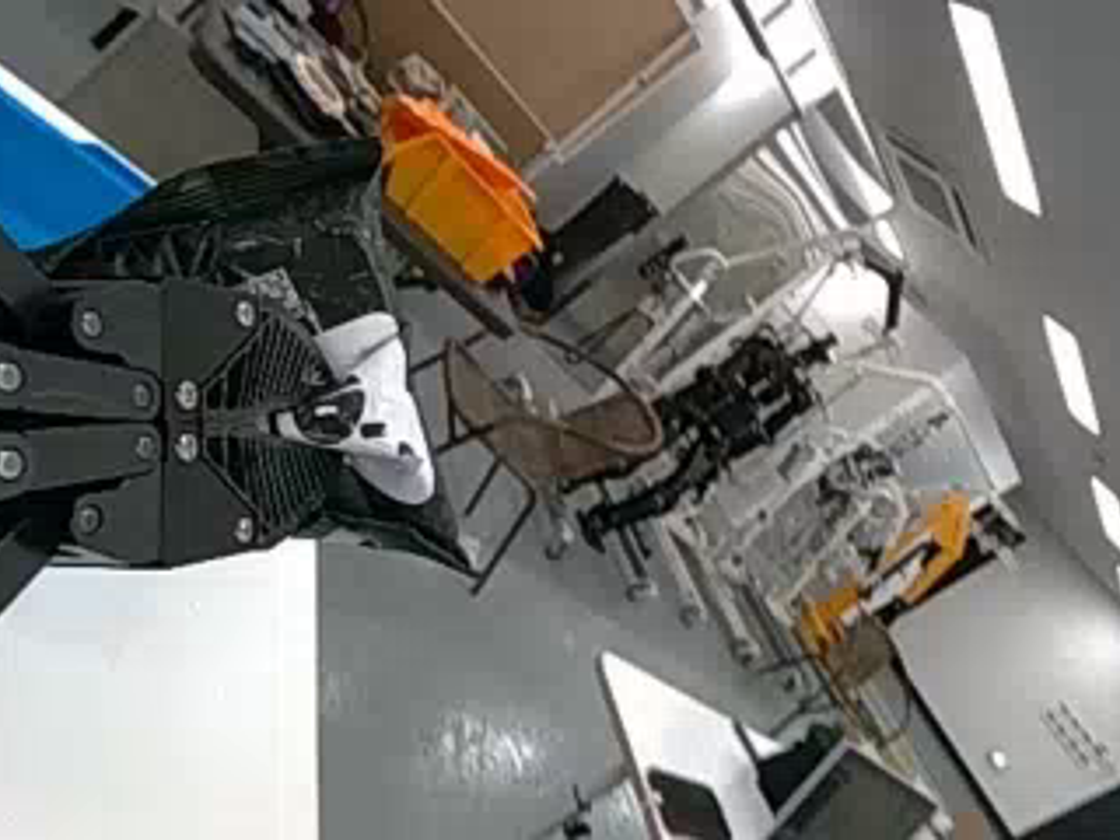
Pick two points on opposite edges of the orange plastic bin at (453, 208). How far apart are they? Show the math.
Actual span ≈ 35.5 cm
Edge pixels: (382, 130), (526, 253)
Span in pixels = √((526 - 382)² + (253 - 130)²) = 189 px
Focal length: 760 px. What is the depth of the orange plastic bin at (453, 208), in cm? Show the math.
Distance = focal length · actual span / span in pixels = 760 · 35.5 / 189 = 142.8 cm
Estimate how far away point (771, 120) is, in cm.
507.2
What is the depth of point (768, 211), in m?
5.380
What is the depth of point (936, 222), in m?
5.108
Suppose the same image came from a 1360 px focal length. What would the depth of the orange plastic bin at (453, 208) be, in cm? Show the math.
Distance = focal length · actual span / span in pixels = 1360 · 35.5 / 189 = 255.4 cm
